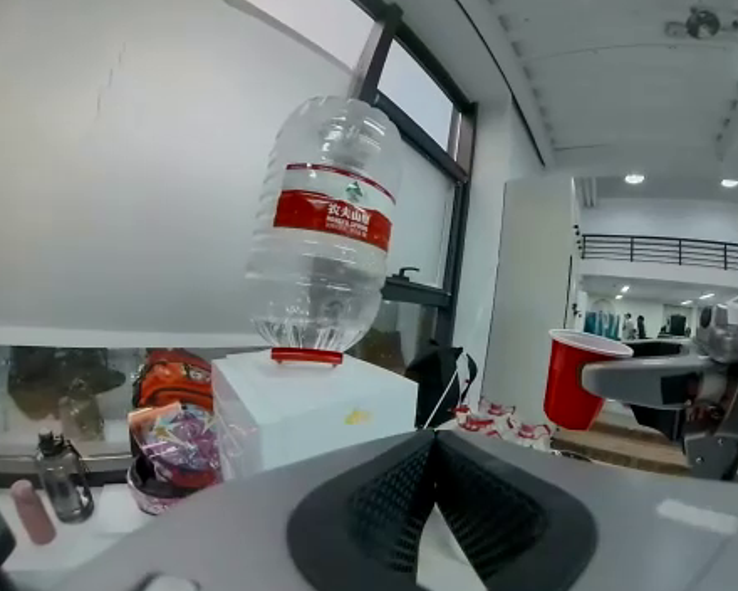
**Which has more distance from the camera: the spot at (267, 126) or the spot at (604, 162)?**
the spot at (604, 162)

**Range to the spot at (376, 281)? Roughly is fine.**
0.43 m

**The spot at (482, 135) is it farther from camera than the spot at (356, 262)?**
yes

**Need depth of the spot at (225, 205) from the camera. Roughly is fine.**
0.75 m

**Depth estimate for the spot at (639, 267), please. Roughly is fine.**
3.36 m

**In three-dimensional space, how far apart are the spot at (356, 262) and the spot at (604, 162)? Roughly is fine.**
2.78 m

